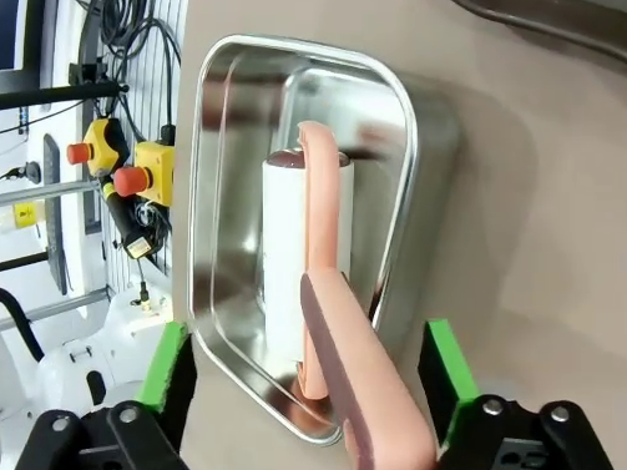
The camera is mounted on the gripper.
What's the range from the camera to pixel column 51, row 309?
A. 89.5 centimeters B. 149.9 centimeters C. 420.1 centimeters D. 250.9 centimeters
A
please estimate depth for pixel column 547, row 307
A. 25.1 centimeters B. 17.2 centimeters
B
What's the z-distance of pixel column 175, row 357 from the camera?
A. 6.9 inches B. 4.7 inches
B
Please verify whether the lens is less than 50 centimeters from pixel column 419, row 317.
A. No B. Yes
B
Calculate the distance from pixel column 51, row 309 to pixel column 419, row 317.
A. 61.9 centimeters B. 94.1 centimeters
B
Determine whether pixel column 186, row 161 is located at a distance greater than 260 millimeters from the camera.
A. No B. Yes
B
